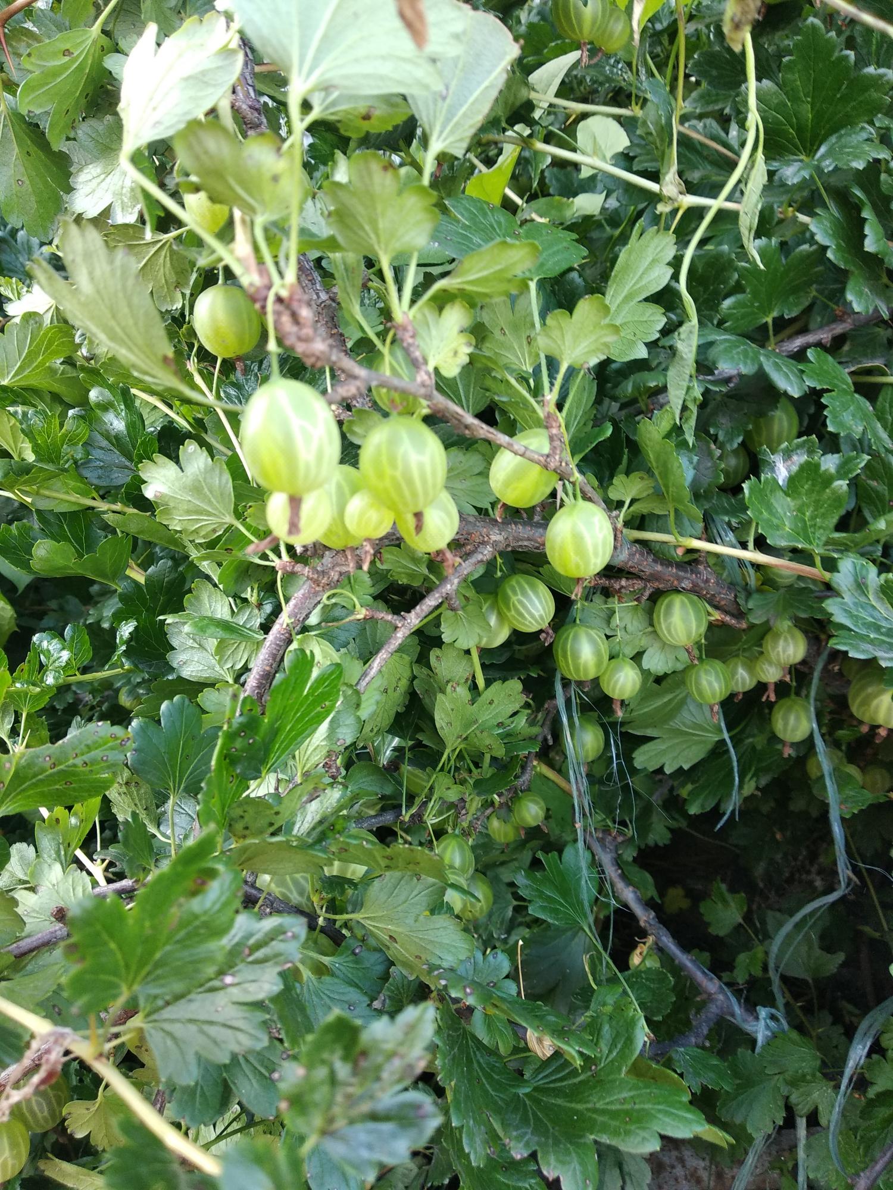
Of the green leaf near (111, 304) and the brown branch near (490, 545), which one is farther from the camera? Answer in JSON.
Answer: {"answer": "brown branch"}
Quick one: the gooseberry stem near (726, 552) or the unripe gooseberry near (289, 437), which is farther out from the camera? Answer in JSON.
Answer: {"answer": "gooseberry stem"}
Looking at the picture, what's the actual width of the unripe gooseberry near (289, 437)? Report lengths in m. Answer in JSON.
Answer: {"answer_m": 0.02}
